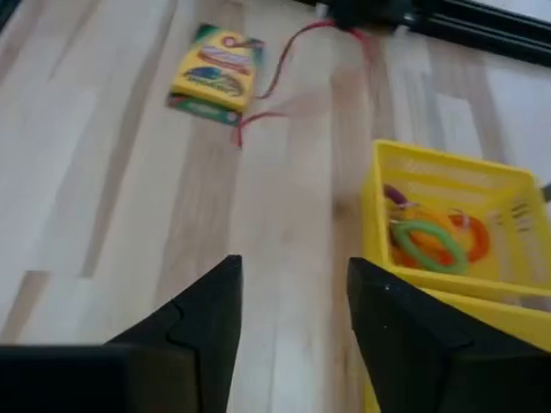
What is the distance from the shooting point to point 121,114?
0.32m

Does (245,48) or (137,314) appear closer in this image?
(137,314)

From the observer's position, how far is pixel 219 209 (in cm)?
30.4

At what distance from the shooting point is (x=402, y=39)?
477 millimetres

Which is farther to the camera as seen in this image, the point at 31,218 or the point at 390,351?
the point at 31,218

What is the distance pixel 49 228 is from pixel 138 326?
0.798 ft

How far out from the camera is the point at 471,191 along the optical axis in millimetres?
345

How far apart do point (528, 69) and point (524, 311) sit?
403 millimetres

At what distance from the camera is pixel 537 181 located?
0.33 metres

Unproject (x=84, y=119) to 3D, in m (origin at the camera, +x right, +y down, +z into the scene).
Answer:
(-0.164, -0.074, 0.311)

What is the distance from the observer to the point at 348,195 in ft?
1.12

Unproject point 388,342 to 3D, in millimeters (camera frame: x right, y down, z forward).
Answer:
(24, 29, 80)

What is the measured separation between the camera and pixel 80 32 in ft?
1.17

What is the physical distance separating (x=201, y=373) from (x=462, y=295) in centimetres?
25.1

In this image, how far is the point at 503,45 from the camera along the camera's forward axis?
50.9cm

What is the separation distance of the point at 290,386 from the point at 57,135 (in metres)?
0.27

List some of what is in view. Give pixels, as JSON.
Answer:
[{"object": "long strand", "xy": [278, 69]}]

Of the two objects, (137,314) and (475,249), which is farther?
(475,249)
